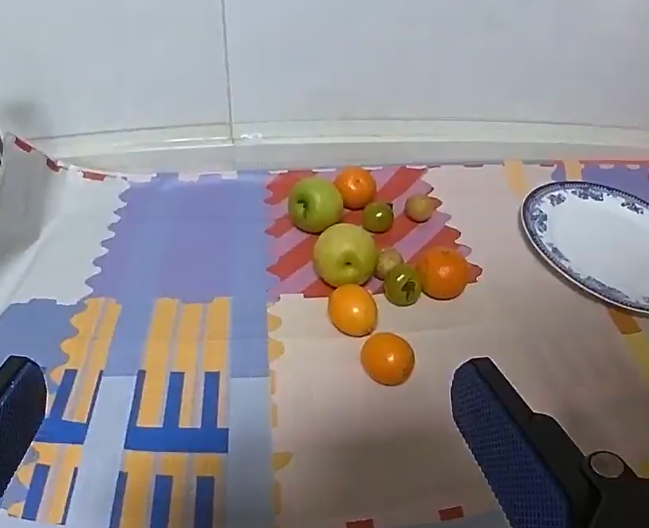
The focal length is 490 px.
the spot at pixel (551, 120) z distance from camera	21in.
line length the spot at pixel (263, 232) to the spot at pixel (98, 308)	6in.
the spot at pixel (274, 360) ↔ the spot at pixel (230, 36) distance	12in.
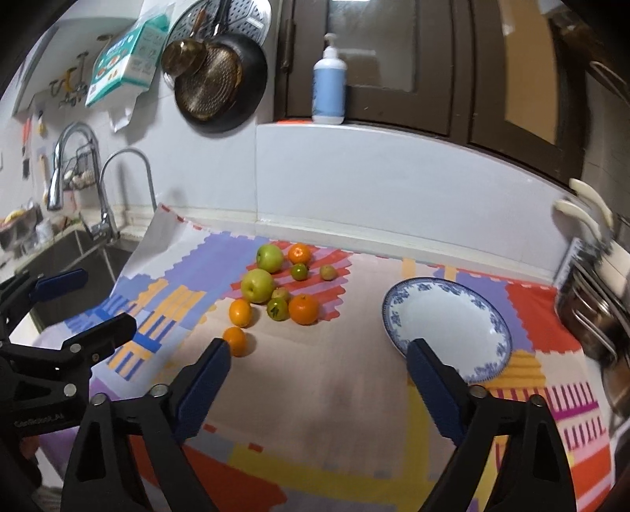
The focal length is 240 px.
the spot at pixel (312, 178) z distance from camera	17in.
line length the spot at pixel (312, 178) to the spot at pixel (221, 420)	16in.
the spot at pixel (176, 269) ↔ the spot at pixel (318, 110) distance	16in.
